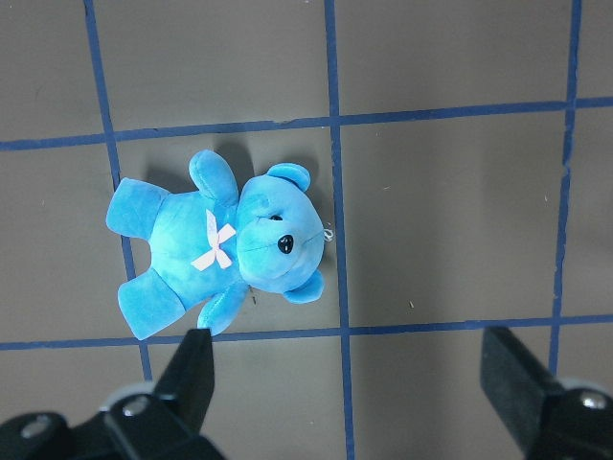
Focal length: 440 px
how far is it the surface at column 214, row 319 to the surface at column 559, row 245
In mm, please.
370 millimetres
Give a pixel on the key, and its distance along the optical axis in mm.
I don't see the key anywhere in the frame.
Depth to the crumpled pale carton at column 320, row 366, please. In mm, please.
I'd need a view that shows the crumpled pale carton, and this one doesn't.
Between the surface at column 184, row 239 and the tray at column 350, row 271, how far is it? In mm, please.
I can't tell, because I don't see any tray.
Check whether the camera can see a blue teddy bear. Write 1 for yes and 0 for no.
1
